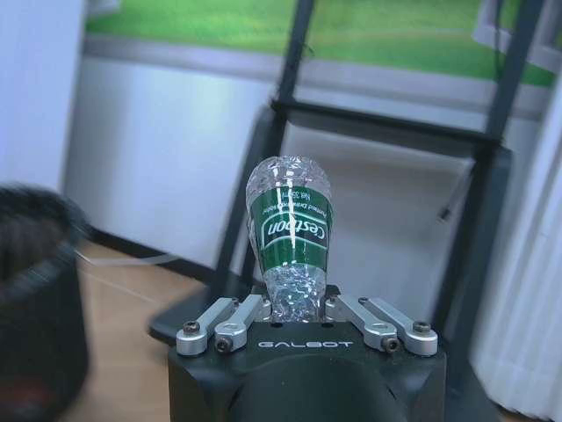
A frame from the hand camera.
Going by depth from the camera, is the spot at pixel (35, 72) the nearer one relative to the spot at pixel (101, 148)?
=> yep
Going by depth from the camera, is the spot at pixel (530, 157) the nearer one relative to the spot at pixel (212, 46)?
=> yep
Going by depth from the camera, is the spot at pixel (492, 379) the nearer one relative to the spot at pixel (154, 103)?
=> yep
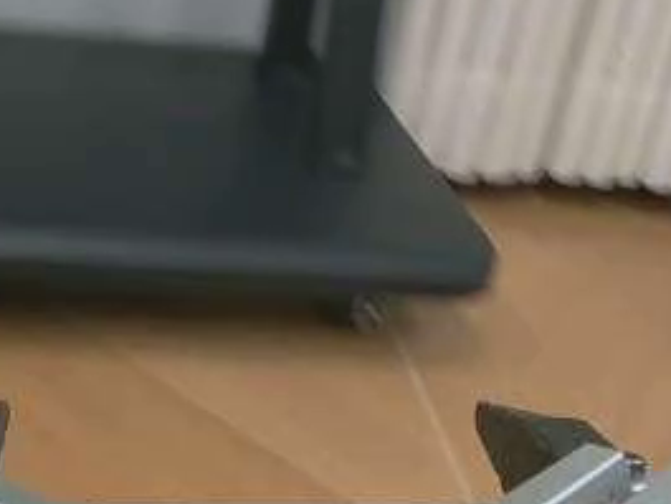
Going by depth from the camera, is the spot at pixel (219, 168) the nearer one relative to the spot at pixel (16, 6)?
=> yep
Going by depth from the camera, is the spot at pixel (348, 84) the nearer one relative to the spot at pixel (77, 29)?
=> yep
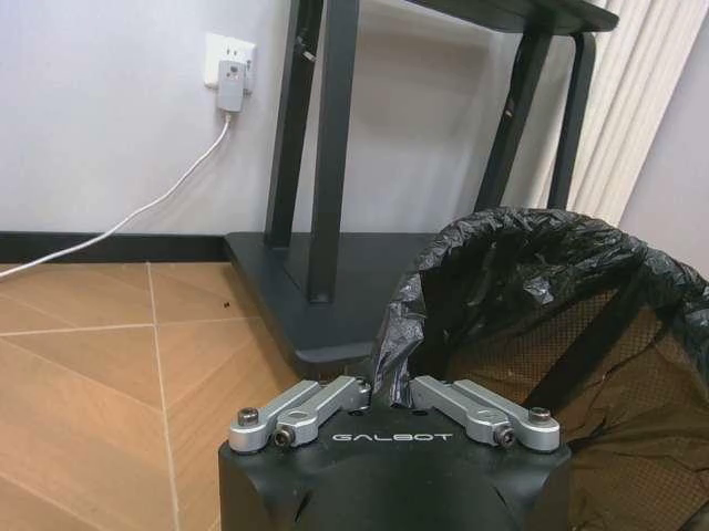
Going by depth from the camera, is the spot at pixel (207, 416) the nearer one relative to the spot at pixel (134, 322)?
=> yep
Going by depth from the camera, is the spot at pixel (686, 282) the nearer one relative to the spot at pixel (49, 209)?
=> yep
